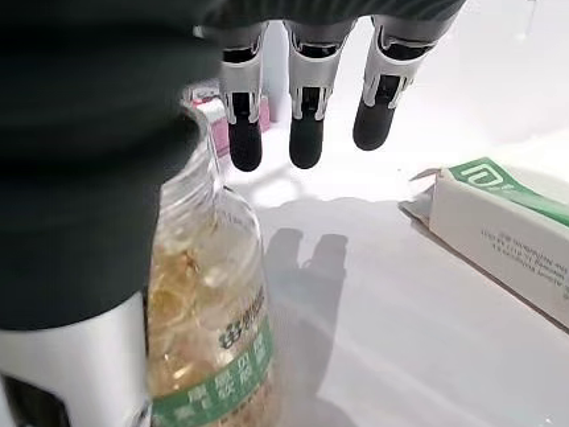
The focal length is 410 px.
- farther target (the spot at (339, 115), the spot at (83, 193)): spot at (339, 115)
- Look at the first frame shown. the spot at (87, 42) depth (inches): 1.6
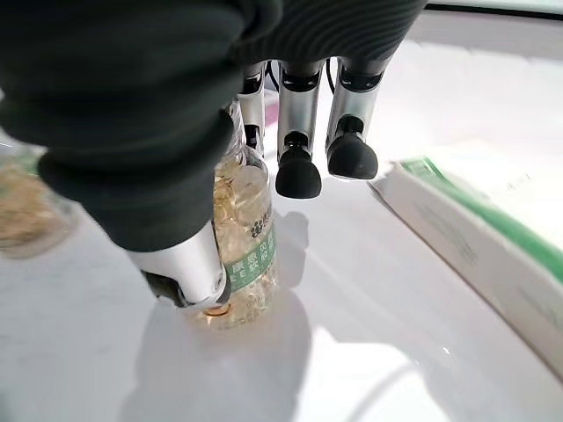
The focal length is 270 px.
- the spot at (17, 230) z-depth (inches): 6.8
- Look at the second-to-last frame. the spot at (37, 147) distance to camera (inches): 1.7
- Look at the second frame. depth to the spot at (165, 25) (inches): 1.5
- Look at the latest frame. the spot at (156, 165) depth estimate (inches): 2.0
